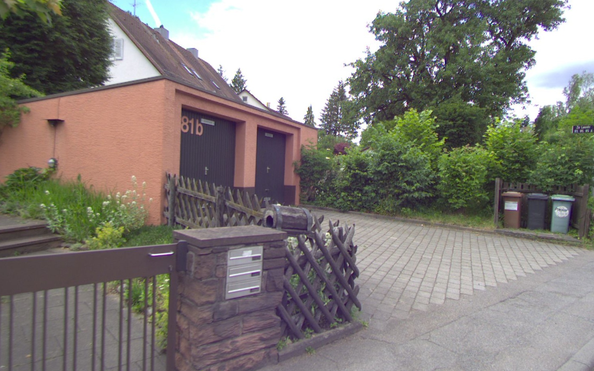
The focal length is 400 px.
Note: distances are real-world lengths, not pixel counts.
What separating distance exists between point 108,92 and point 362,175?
287 inches

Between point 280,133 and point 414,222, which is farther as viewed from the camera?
point 280,133

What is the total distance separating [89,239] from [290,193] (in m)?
6.76

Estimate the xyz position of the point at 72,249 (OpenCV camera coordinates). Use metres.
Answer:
(-3.62, 1.00, 6.38)

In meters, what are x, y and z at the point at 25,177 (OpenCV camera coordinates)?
(-5.27, -0.14, 7.65)

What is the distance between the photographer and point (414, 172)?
1104cm

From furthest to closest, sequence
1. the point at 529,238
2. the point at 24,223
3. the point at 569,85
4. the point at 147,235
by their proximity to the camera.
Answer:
the point at 569,85, the point at 529,238, the point at 24,223, the point at 147,235

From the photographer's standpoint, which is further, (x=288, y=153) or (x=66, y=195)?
(x=288, y=153)

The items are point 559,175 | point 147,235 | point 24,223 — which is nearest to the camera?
point 147,235

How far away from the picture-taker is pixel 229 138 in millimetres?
9382

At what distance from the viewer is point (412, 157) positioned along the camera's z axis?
36.2 feet

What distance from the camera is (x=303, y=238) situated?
7.13 metres

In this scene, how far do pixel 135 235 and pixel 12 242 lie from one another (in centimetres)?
177

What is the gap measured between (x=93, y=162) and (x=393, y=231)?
21.0 feet

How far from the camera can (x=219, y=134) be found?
8.90 metres

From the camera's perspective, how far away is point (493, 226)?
10.1 meters

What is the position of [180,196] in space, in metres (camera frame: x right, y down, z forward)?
(-1.92, 0.17, 6.57)

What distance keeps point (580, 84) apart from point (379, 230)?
61633 mm

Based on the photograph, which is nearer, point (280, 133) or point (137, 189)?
point (137, 189)

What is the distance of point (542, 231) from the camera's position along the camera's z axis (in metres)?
9.75

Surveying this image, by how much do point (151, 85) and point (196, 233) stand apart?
8.94ft

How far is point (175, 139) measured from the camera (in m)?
7.22

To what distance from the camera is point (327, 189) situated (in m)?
12.4
